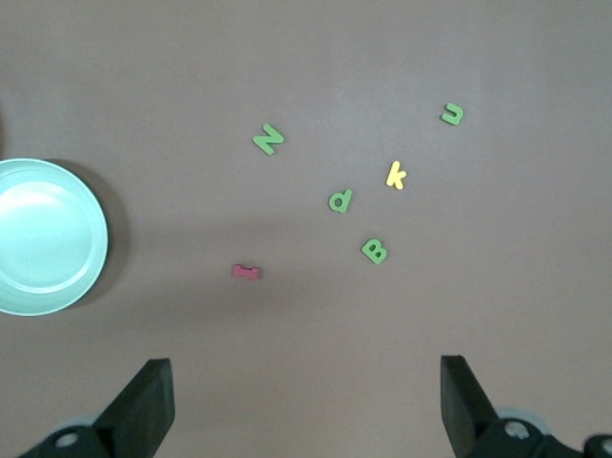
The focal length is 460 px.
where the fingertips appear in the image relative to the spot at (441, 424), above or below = above
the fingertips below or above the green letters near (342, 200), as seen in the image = below
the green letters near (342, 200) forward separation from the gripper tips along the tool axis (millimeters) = 438
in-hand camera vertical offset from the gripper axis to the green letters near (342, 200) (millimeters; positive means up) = 6
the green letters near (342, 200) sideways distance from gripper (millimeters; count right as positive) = 22
